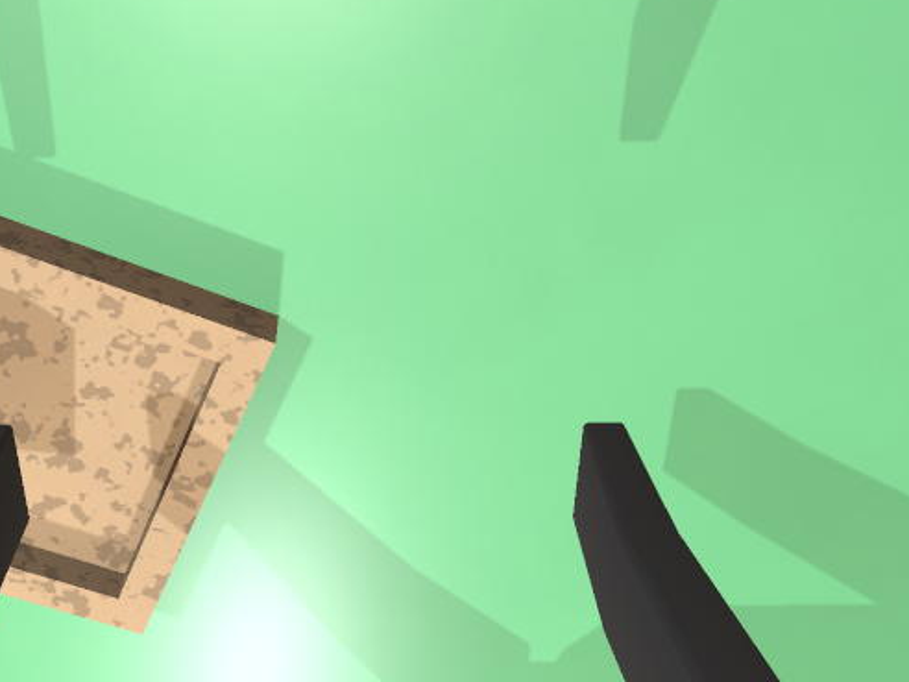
<question>How much farther forward along the gripper's axis is the tray at (60,368) than the fingertips? (in meters) Leave out the unit.</question>
<answer>0.034</answer>
<question>camera to the point at (483,594) distance pls
(in meters) Leave out the unit.</question>
<answer>0.229</answer>
<question>Determine whether the tray at (60,368) is positioned to the right of the gripper in the frame. Answer yes or no.</question>
<answer>No</answer>
<question>Starting from the current fingertip position, how should the arm move in the gripper frame to reach the point at (481,629)? (in meters)</question>
<answer>right by 0.037, then down by 0.075, then forward by 0.037</answer>
<question>Estimate the vertical offset, in the gripper's frame, from the end-effector axis to the point at (483,594). (in meters)</question>
<answer>down by 0.065</answer>
